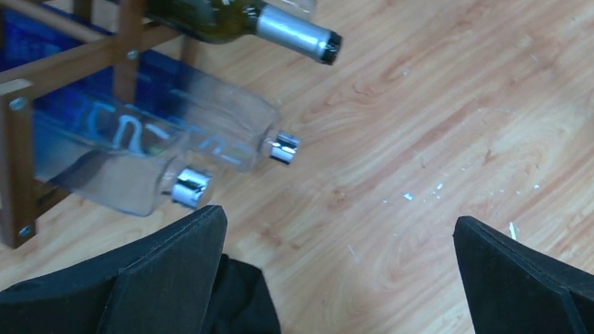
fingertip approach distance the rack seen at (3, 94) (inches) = 3.3
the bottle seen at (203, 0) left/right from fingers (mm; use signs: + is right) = -111
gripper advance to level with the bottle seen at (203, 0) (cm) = 21.9
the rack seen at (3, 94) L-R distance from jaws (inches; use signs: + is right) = -7.3
